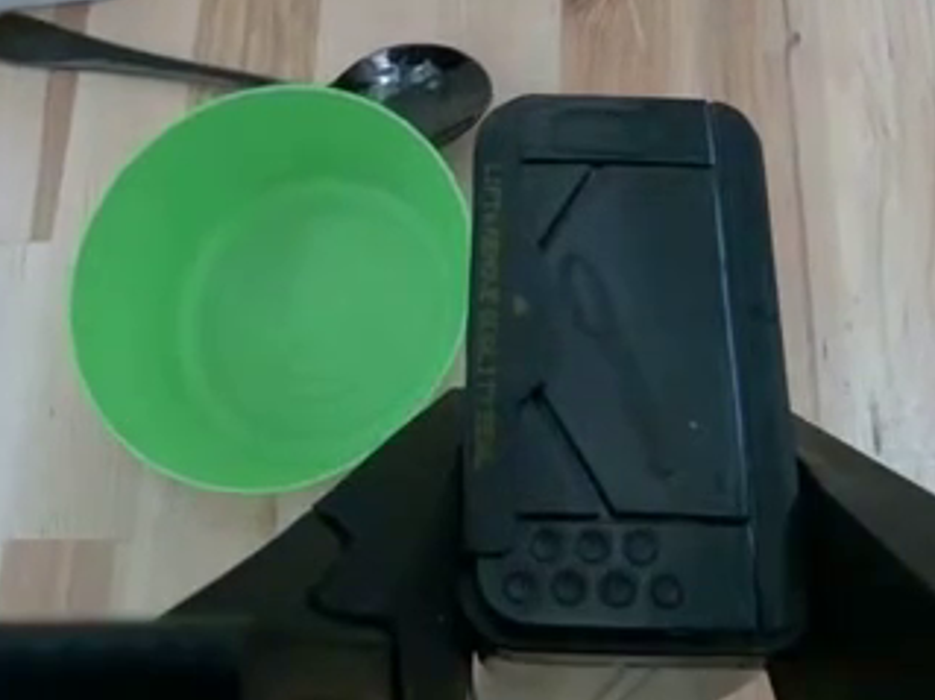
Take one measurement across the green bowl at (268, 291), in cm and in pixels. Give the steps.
Real span ≈ 11.8 cm
Opposite edges: (268, 89), (268, 493)
Span in the image = 493 - 89 = 404 px
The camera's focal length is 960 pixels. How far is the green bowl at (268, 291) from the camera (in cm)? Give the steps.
Distance from the camera = focal length * real span / span in the image = 960 * 11.8 / 404 = 28.0 cm
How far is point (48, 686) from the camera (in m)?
0.035
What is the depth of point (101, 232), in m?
0.279
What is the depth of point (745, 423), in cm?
8.4
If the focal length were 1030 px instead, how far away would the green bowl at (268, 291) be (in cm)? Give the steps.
Distance from the camera = focal length * real span / span in the image = 1030 * 11.8 / 404 = 30.1 cm
